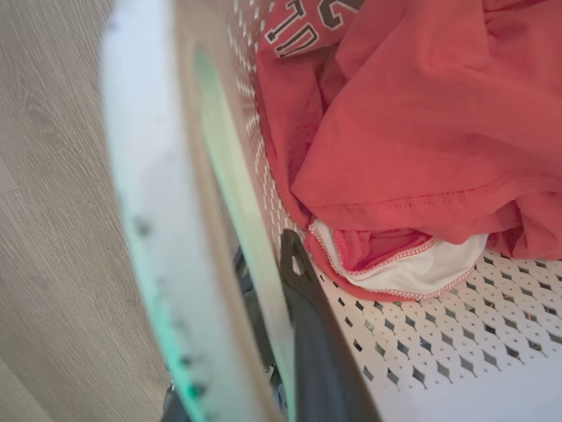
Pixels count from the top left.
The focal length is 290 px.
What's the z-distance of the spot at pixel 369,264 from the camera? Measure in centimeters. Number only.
16.2
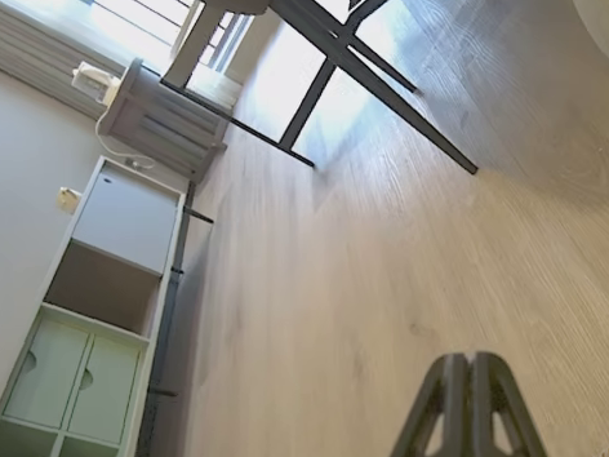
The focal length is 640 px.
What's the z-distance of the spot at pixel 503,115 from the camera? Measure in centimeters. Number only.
105.3
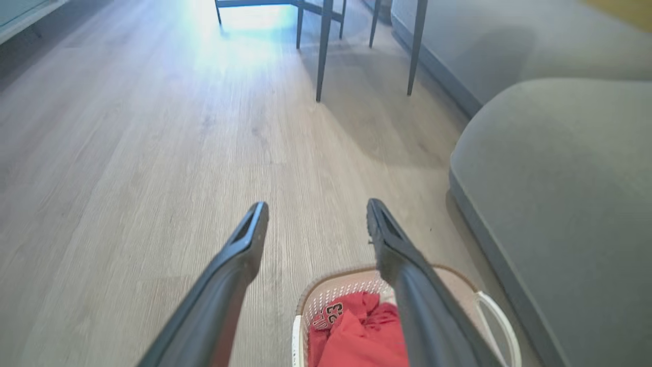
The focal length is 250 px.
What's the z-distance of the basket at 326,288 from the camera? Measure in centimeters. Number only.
40.3
